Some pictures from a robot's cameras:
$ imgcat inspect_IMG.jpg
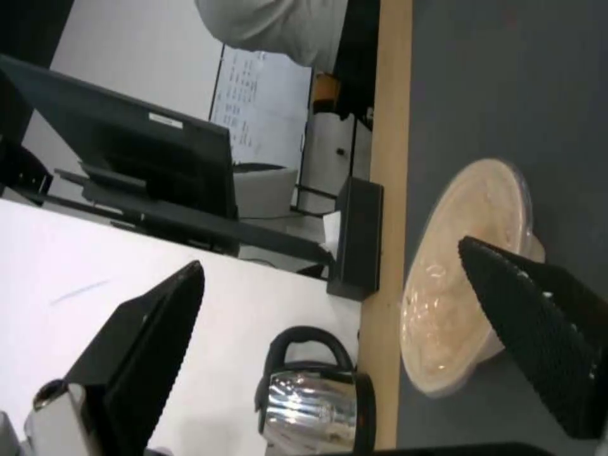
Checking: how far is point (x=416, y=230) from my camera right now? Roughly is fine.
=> 579 mm
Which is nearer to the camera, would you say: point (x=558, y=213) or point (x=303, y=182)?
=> Point (x=558, y=213)
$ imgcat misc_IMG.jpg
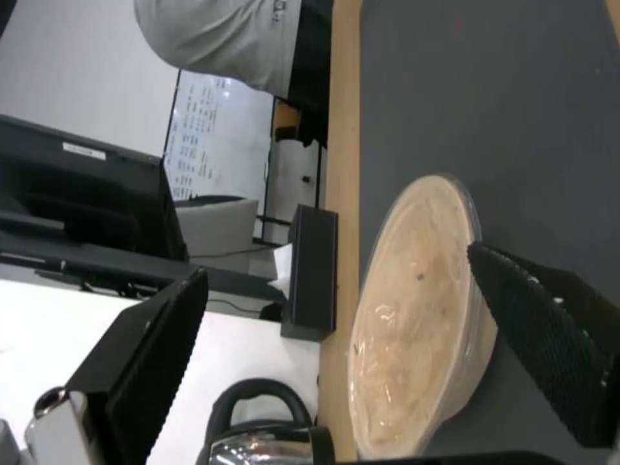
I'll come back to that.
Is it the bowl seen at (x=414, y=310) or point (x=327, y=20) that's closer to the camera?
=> The bowl seen at (x=414, y=310)
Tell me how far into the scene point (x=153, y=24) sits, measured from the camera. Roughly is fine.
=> 1132 mm
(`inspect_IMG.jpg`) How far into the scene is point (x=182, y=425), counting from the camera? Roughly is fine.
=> 703 mm
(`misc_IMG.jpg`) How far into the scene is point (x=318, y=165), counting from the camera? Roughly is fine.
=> 3192 mm
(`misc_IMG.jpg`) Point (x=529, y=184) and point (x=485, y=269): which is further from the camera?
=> Point (x=529, y=184)
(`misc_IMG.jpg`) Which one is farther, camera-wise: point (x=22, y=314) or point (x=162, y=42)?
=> Point (x=162, y=42)
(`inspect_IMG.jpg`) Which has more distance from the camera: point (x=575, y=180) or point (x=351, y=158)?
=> Point (x=351, y=158)
